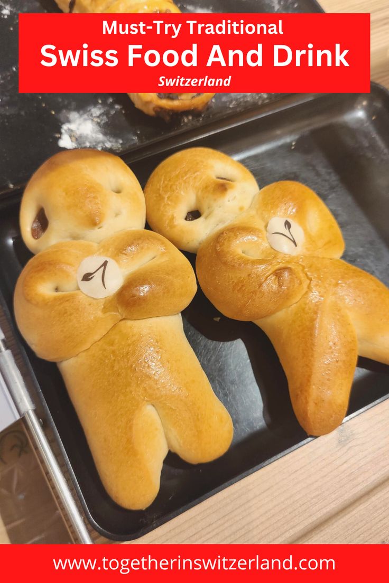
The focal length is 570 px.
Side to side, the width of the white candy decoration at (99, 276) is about 3 centimetres.
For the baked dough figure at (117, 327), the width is 10 centimetres.
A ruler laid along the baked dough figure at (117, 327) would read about 21 centimetres.
